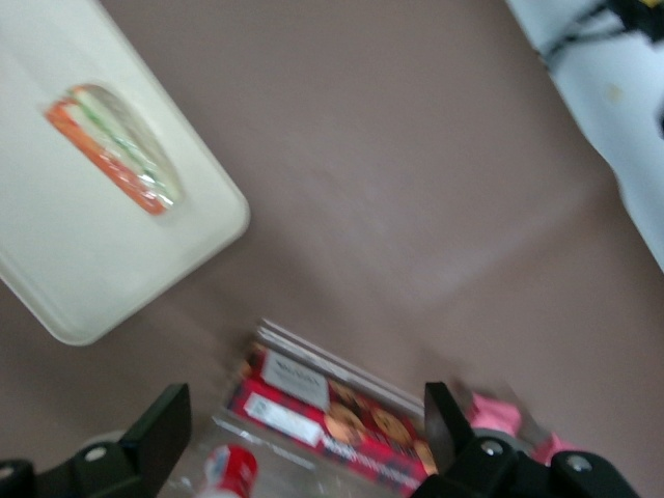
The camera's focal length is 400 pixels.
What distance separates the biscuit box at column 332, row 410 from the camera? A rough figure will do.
40 centimeters

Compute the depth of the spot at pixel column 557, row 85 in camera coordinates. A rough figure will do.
48 centimeters

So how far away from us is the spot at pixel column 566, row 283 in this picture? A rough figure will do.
51 centimeters

